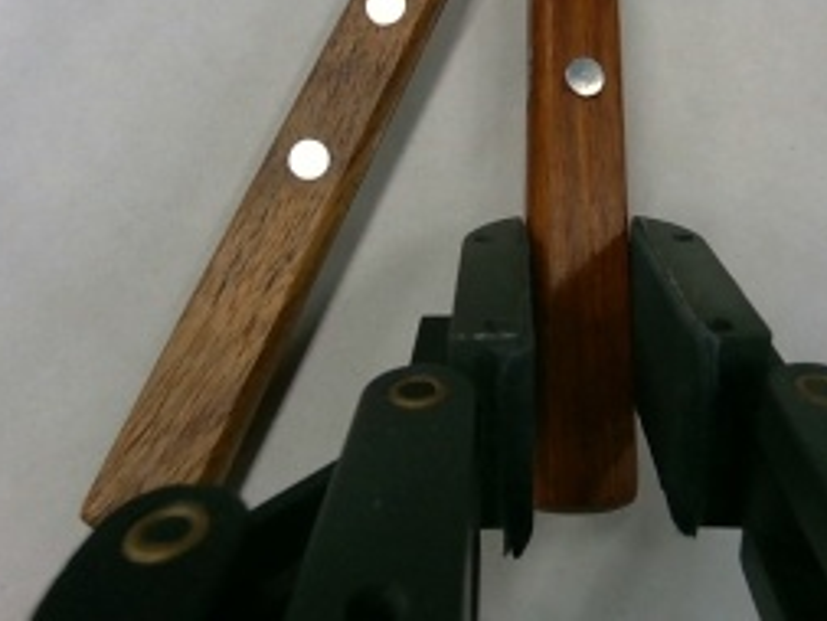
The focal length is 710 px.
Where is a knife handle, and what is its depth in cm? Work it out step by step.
Pixel: (181, 436)
Edges: (230, 227), (314, 271)
Apparent size = sqrt((314 - 230)**2 + (271 - 227)**2) = 95 px
True size ~ 1.4 cm
Depth = focal length * true size / apparent size = 710 * 1.4 / 95 = 10.5 cm
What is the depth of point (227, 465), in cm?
10.5
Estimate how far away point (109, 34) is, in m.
0.122
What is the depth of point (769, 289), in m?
0.116
